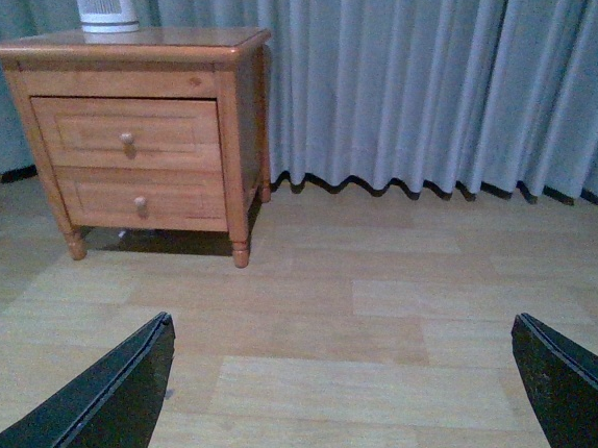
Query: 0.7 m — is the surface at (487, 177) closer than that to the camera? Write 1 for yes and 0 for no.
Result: 0
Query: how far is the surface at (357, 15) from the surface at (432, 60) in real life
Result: 0.217 m
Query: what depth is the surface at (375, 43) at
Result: 1.016 m
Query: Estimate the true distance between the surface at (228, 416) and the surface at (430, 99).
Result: 0.877 m
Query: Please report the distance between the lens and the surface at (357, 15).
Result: 0.990 m
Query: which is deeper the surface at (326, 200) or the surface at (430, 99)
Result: the surface at (326, 200)
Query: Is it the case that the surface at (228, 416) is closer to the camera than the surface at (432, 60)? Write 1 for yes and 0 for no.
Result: 1
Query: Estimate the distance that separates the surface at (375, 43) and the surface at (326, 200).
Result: 0.505 m
